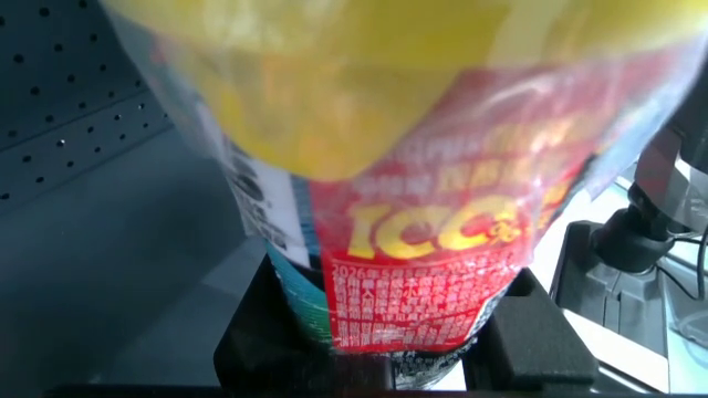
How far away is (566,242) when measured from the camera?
1.760 feet

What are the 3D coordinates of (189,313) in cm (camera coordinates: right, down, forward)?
(-11.9, 7.9, 26.0)

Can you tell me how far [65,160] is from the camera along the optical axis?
0.277 meters

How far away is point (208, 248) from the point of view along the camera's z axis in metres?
0.297

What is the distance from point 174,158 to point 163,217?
2.73 inches

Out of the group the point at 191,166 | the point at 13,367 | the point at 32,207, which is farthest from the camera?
the point at 191,166

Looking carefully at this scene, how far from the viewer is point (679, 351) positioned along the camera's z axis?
0.462 m

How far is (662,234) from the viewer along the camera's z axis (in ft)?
1.493

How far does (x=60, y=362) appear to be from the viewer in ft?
0.713

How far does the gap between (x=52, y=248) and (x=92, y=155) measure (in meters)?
0.082

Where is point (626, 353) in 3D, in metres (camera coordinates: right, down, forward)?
(0.332, 0.181, 0.433)

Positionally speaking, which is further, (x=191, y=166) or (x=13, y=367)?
(x=191, y=166)

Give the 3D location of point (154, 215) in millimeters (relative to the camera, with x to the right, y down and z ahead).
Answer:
(-166, 9, 298)

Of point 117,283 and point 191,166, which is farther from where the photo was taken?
point 191,166

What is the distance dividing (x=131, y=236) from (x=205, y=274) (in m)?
0.066

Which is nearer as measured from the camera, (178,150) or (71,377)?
(71,377)

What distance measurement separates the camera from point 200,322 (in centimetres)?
25.8

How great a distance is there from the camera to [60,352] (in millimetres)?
220

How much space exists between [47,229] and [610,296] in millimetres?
628

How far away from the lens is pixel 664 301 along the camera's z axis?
50.9 centimetres

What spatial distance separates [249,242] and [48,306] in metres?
0.140

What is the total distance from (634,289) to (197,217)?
0.580 metres

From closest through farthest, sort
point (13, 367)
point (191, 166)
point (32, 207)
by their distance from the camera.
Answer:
1. point (13, 367)
2. point (32, 207)
3. point (191, 166)
